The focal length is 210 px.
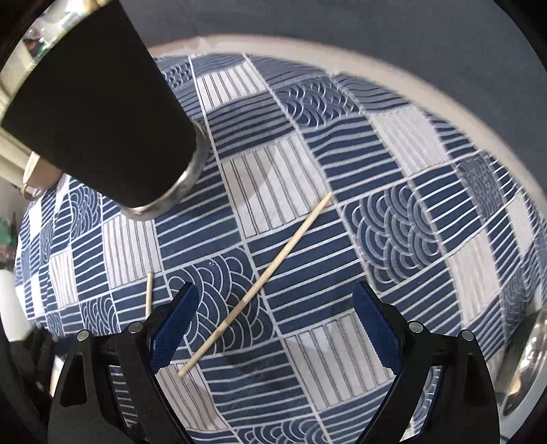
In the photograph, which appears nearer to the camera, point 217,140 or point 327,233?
point 327,233

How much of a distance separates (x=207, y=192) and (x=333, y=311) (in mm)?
134

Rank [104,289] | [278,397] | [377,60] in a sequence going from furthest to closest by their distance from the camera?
[377,60], [104,289], [278,397]

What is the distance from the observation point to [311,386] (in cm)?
12.1

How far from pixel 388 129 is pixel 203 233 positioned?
0.636 ft

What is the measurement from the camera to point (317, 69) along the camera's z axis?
0.646 feet

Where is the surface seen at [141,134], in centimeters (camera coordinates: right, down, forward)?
(-8.3, -5.9, 10.5)

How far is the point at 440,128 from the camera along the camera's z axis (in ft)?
0.535

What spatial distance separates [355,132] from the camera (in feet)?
0.552

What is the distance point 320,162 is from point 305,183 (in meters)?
0.024

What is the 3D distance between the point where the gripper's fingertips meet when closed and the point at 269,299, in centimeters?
1.9

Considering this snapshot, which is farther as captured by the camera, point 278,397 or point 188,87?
point 188,87

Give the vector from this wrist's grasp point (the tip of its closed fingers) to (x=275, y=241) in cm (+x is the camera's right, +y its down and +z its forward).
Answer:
(0.0, -2.6, 2.2)

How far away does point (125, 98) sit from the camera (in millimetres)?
79

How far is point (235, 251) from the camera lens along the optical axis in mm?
152

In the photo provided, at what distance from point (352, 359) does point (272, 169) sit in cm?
16.1

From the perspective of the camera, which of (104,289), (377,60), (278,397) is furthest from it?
(377,60)

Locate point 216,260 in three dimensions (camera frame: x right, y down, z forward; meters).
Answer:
(-0.042, 0.025, 0.152)

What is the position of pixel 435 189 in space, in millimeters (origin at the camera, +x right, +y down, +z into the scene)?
(148, -34, 148)

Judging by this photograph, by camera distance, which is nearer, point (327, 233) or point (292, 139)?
point (327, 233)

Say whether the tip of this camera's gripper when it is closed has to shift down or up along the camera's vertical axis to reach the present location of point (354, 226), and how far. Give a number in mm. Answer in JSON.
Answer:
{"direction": "up", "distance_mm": 37}

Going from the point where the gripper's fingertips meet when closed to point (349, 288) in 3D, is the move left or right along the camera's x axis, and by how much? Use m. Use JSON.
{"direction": "right", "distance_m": 0.053}

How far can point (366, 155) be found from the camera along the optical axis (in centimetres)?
16.2

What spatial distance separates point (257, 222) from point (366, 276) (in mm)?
90

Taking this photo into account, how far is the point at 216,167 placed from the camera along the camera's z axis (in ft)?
0.566

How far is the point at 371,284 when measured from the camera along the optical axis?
13.7 centimetres

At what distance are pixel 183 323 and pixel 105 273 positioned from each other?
0.144 metres
